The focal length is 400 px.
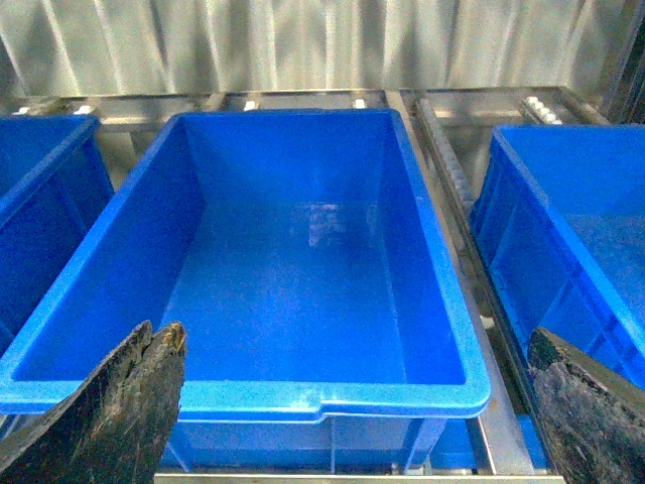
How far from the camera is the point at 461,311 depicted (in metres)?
0.34

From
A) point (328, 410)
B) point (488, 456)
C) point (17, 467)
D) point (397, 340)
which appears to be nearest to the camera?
point (17, 467)

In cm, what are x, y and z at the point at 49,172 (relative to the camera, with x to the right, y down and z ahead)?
(-36.4, -9.9, 53.0)

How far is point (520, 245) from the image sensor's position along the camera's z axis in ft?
1.64

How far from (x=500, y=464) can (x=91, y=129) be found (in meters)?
0.70

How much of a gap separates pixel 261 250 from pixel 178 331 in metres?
0.56

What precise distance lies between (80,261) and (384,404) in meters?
0.30

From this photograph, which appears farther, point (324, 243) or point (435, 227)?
point (324, 243)

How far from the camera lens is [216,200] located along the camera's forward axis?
0.74 metres

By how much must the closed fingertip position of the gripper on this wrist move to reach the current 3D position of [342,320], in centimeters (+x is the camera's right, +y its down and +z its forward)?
(1.8, 7.5, 43.6)

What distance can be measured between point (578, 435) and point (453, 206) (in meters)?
0.64

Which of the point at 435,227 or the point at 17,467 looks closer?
the point at 17,467

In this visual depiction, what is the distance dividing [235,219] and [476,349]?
0.51 metres

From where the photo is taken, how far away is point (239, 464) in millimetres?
374

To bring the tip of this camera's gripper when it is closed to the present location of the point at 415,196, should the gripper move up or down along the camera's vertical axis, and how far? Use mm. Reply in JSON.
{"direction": "up", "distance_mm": 83}

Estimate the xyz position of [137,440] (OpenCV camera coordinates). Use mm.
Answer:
(-37, 39, 80)

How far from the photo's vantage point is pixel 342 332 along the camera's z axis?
0.52 metres

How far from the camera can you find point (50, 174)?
53.2cm

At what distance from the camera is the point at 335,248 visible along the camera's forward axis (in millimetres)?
650

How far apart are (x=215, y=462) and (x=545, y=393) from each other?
0.36 metres

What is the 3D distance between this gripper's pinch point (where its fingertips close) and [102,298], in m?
0.37

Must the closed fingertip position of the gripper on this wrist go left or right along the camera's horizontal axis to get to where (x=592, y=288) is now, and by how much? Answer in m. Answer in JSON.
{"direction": "right", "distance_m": 0.238}

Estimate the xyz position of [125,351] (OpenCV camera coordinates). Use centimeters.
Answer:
(-4.0, 2.1, 8.1)

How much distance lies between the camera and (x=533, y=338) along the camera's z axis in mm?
96

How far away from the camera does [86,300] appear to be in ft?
1.20

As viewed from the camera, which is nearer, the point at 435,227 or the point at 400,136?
the point at 435,227

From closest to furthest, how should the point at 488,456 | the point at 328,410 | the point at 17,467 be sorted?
the point at 17,467 → the point at 328,410 → the point at 488,456
